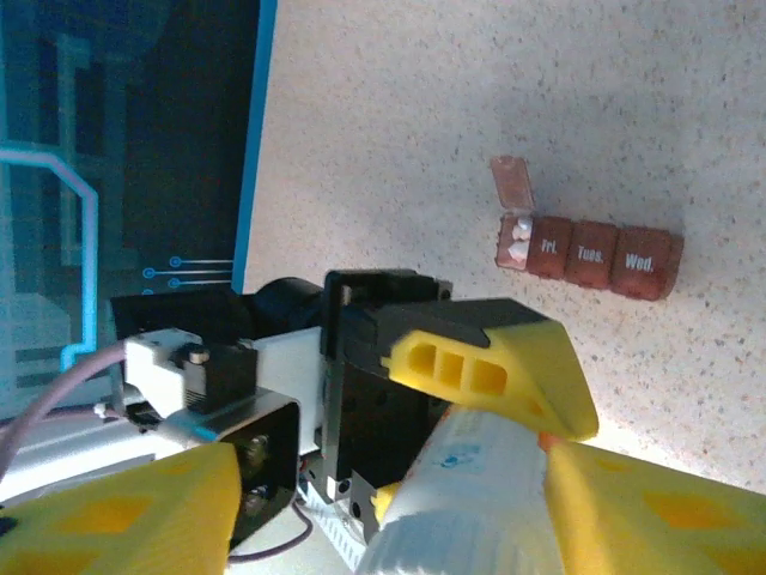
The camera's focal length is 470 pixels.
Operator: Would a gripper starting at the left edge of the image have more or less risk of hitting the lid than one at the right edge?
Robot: less
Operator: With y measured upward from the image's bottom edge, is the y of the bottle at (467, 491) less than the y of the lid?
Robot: yes
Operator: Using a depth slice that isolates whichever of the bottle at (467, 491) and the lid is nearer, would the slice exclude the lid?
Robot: yes
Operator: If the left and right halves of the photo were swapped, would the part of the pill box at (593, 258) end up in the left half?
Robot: yes
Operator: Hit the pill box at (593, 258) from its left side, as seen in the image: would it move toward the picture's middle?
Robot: no
